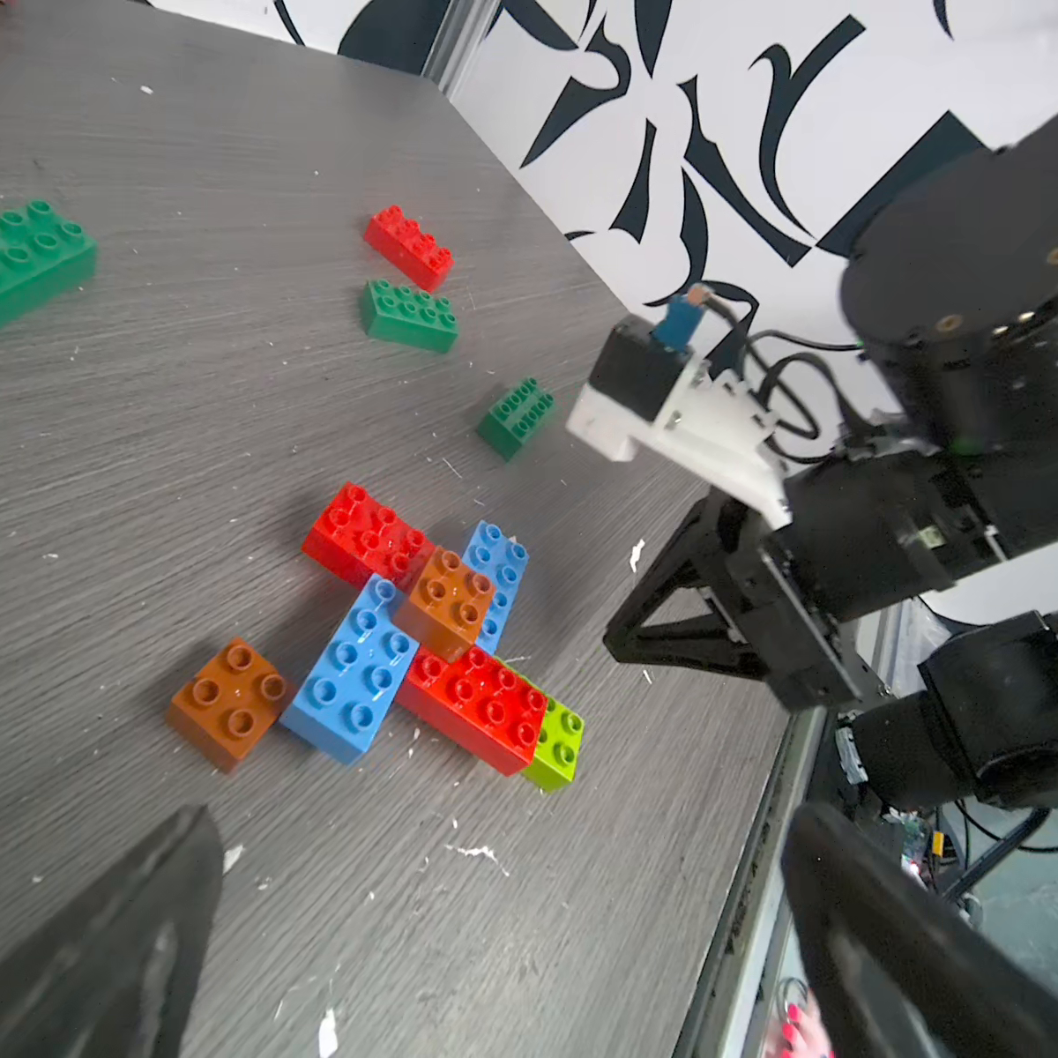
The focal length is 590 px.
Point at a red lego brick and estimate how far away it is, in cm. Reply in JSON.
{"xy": [473, 699], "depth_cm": 24.7}
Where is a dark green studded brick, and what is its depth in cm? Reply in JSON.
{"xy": [408, 317], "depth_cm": 40.5}
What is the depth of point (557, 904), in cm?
26.1
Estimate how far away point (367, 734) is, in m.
0.217
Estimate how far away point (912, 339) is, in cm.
14.4
